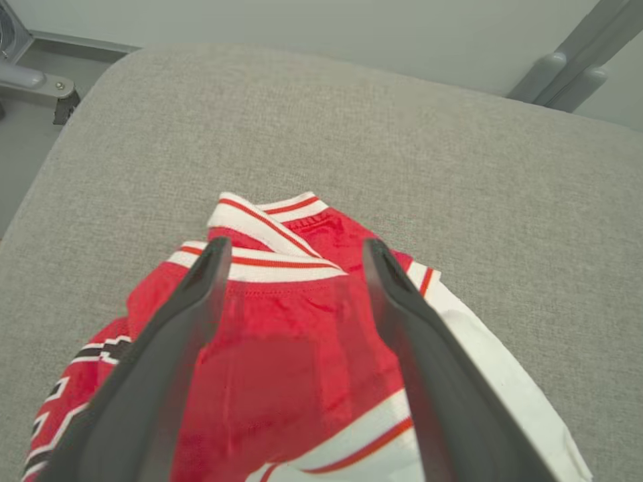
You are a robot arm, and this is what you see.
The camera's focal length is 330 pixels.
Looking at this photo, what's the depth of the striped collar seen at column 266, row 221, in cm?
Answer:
About 17.7 centimetres.
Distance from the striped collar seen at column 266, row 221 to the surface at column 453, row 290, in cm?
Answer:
About 12.0 centimetres.
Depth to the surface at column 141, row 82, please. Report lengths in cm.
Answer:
About 25.3 centimetres.
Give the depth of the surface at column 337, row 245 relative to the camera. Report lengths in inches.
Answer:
About 7.6 inches.
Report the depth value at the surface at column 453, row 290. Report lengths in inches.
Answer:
About 8.1 inches.
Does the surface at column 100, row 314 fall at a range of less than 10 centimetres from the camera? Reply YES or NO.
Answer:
NO.
